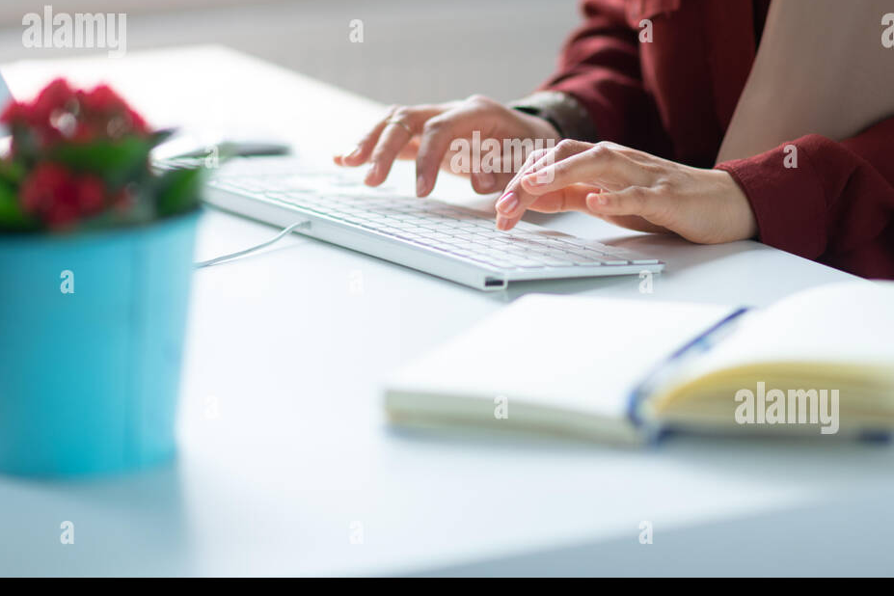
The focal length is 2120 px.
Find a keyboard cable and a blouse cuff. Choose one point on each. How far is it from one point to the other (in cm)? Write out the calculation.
Keyboard cable: pixel (255, 247), depth ≈ 115.9 cm
Blouse cuff: pixel (785, 197), depth ≈ 117.8 cm
Offset in the image plane ≈ 29.3 cm
Depth offset = 117.8 − 115.9 = 1.9 cm
Straight-line distance = √(offset in the image plane² + depth offset²) = √(29.3² + 1.9²) = 29.4 cm
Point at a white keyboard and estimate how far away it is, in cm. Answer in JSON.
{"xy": [419, 230], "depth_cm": 115.2}
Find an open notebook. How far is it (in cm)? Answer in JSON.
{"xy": [716, 366], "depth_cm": 86.9}
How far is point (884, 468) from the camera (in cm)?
84.9
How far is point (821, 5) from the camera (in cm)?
137.2
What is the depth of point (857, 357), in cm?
85.5
